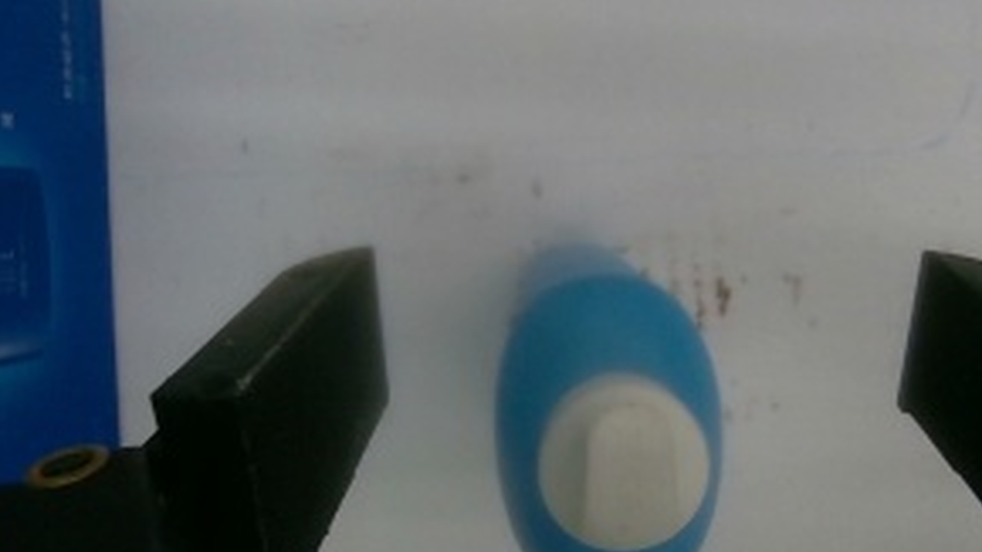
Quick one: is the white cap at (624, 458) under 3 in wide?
Yes
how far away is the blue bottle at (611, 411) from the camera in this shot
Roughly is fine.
13 cm, roughly.
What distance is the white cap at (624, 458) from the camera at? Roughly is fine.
13 cm, roughly.
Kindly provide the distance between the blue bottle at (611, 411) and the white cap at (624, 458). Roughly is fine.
I'd say 1 cm.
